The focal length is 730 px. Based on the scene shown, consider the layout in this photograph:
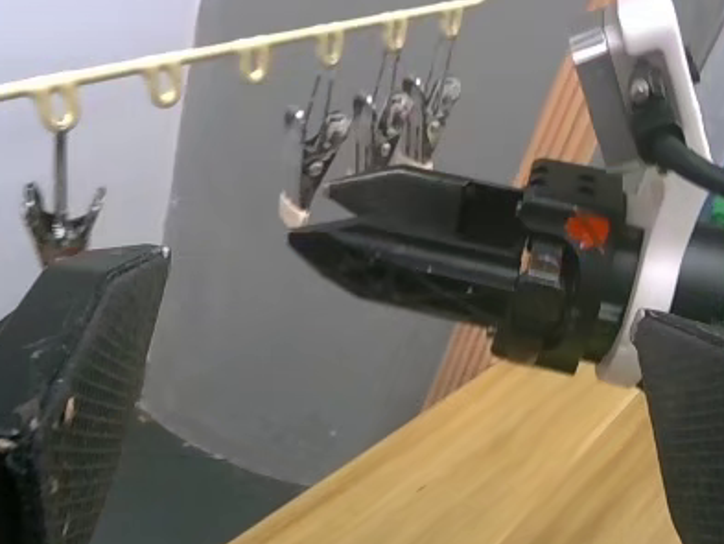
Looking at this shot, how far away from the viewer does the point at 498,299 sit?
0.200 meters

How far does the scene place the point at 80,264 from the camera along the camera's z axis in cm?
8.1

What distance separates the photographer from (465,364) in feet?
2.386

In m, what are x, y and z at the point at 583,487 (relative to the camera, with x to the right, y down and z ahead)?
(0.156, 0.152, 0.510)

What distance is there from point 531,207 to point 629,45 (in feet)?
0.165

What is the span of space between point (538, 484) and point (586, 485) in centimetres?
3.5

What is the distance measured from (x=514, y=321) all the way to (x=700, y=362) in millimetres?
109

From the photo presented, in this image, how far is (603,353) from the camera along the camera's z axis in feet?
0.664

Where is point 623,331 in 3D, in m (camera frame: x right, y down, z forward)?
(0.071, 0.016, 0.196)

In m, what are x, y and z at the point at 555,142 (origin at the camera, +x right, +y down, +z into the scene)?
(0.148, -0.099, 0.550)

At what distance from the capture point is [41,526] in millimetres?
65

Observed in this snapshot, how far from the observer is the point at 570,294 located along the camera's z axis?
0.640 ft

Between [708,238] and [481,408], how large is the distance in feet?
1.316

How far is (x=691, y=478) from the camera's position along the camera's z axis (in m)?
0.091

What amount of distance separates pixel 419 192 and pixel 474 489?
32.6 cm

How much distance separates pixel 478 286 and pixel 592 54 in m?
0.067

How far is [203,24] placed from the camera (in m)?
1.064

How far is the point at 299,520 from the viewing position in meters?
0.446
